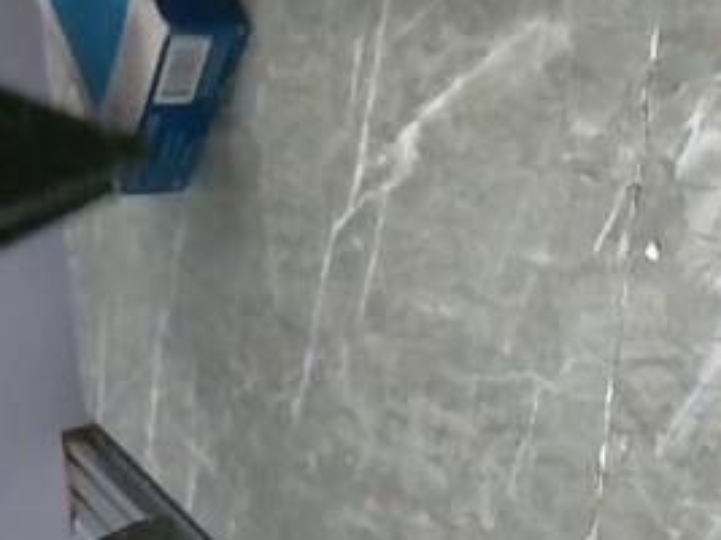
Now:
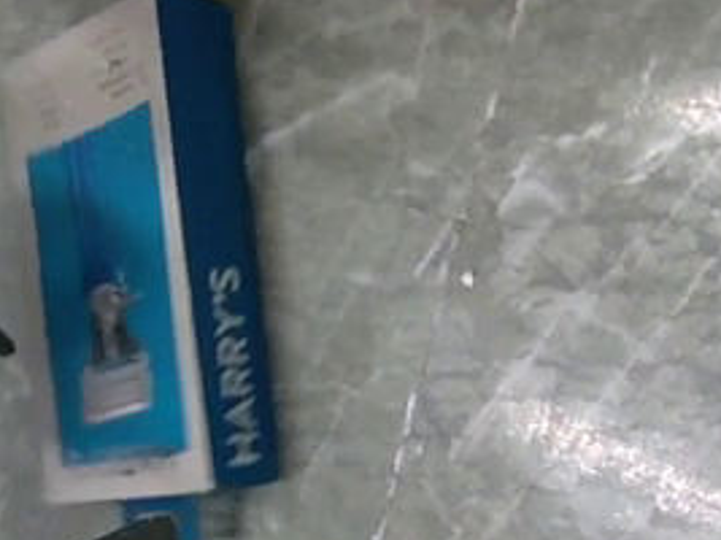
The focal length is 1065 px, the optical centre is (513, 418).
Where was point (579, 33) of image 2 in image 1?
out of view
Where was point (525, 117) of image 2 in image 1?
[694, 53]
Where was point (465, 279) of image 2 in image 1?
[649, 252]
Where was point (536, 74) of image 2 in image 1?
out of view
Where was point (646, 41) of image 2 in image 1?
out of view
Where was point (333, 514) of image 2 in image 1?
[544, 513]
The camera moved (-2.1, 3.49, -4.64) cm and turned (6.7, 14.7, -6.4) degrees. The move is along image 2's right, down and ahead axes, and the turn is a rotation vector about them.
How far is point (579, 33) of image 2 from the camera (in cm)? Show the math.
Match in image 1: out of view, so can't triangulate
Depth ≈ 32.1 cm
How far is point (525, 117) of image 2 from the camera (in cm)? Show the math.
Match in image 1: (694, 53)
Lens distortion: small
Corrected for the turn = (694, 53) rotated by (-6.7, -14.7, 6.4) degrees = (449, 198)
Parallax in y = 198 - 117 = 81 px
Pixels from centre = 198 - 418 = -220 px
Depth = (focal length * move down - pixels from centre * move ahead) / parallax = (1065 * 3.49 - (-220) * (-4.64)) / 81 = (3716.85 - 1020.8) / 81 = 2696.05 / 81 = 33.3 cm
